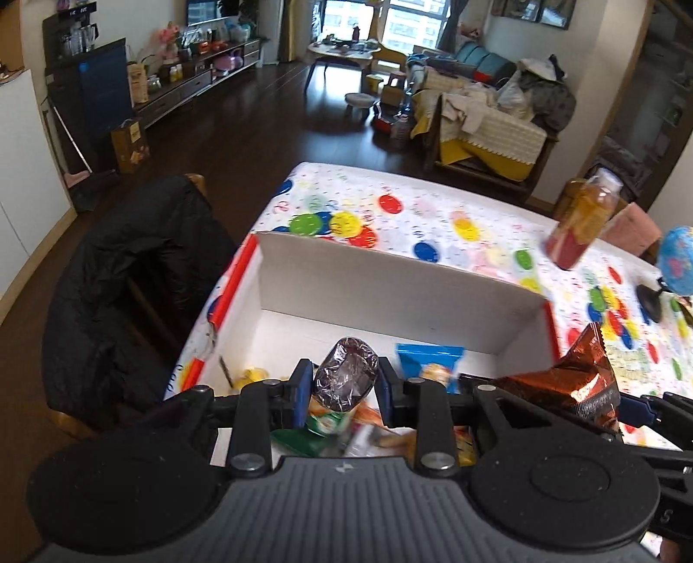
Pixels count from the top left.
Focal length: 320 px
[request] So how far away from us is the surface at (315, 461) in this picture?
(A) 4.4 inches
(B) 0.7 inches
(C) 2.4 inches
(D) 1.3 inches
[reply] C
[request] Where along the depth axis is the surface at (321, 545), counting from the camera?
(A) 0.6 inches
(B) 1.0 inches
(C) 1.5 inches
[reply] C
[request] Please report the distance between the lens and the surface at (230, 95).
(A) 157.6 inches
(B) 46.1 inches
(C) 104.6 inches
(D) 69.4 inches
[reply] C
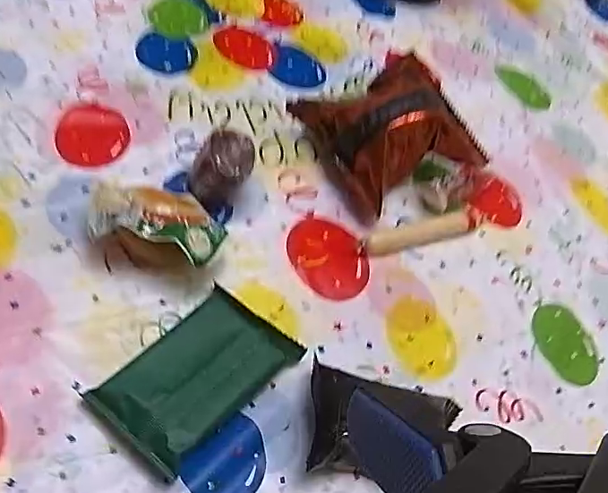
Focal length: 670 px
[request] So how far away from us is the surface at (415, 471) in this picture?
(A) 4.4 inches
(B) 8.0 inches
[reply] A
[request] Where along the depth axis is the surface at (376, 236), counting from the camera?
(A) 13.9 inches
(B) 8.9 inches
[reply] A
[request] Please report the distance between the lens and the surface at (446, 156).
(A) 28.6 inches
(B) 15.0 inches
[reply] B
